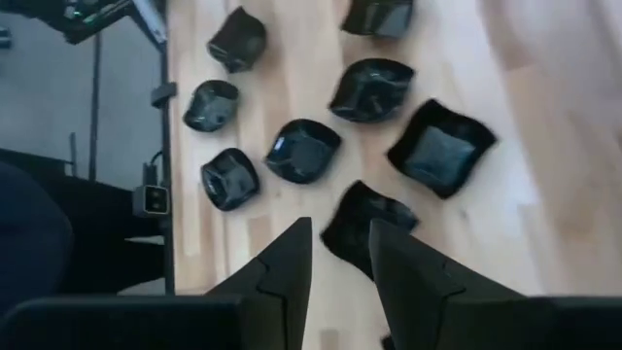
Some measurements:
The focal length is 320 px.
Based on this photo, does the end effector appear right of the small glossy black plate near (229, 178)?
yes
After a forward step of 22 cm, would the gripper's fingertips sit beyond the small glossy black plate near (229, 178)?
no
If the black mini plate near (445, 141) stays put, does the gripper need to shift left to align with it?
no
